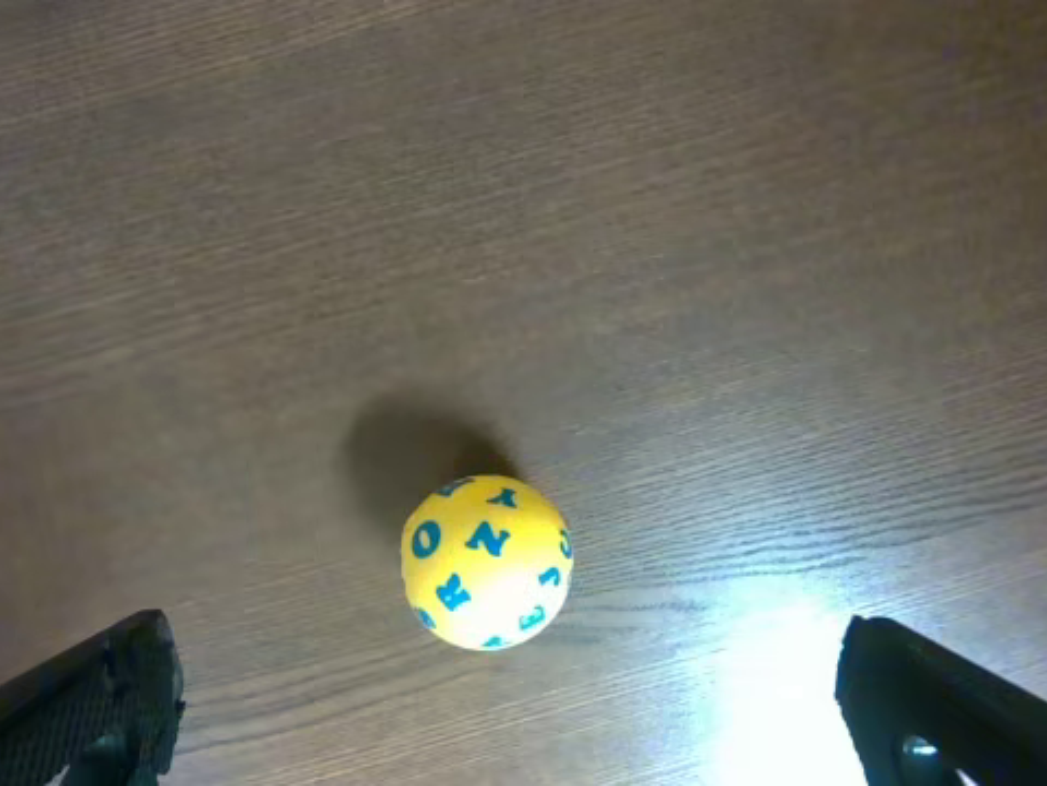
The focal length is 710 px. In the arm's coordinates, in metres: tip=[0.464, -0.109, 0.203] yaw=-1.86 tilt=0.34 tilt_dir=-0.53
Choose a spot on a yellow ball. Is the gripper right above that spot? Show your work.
Yellow ball: pixel (487, 542)
Where the gripper would land: (478, 423)
Offset right in the image ≈ 0.003 m
Offset up in the image ≈ -0.034 m
Image right, in the arm's axes = (cos(yaw), sin(yaw)) = (cos(-1.86), sin(-1.86)) = (-0.285, -0.958)
Image up, in the arm's axes = (-sin(yaw), cos(yaw)) = (0.958, -0.285)
Move = offset right × image right + offset up × image up = 0.003 × (-0.285, -0.958) + (-0.034) × (0.958, -0.285) = (-0.033, 0.007) m
Goal = tip + move = (0.464, -0.109) + (-0.033, 0.007) = (0.431, -0.102) m
Length of the move = √((-0.033)² + 0.007²) = 0.034 m
Lined up (within 0.02 m)? 0.034 ≥ 0.02, so no
